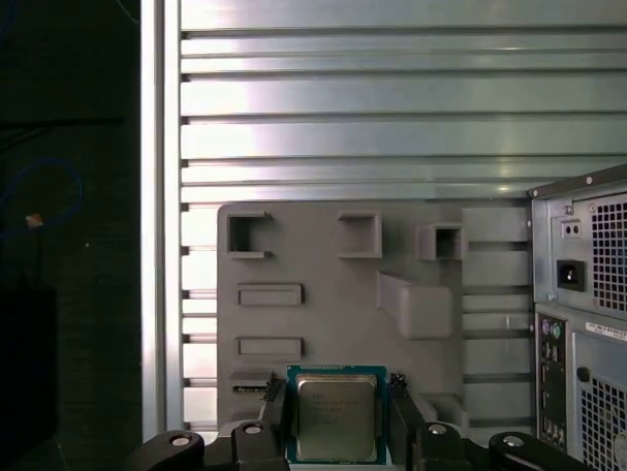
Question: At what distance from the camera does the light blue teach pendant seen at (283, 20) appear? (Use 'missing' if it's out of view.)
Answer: missing

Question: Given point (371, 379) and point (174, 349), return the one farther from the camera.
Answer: point (174, 349)

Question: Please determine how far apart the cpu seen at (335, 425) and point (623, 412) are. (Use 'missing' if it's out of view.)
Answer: about 9 in

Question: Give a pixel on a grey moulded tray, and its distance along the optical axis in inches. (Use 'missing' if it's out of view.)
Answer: (322, 295), 14 in

